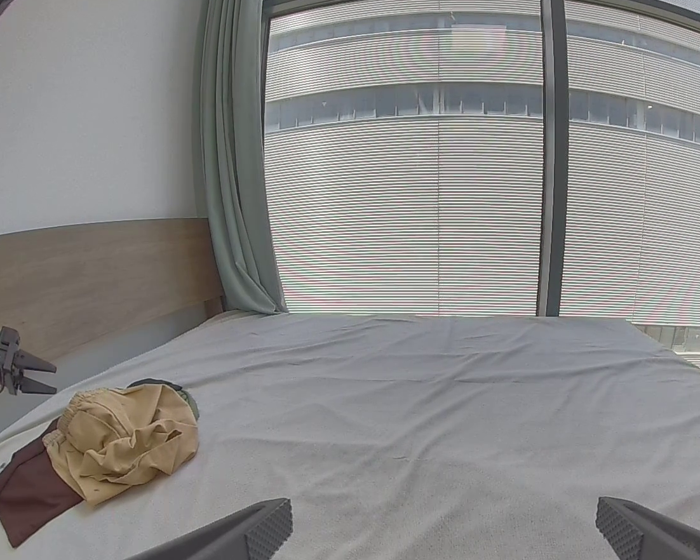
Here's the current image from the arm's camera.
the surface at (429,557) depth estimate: 290 millimetres.
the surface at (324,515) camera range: 389 millimetres.
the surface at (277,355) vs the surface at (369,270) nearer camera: The surface at (277,355).
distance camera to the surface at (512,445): 467 millimetres.
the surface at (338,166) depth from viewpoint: 1573 millimetres.
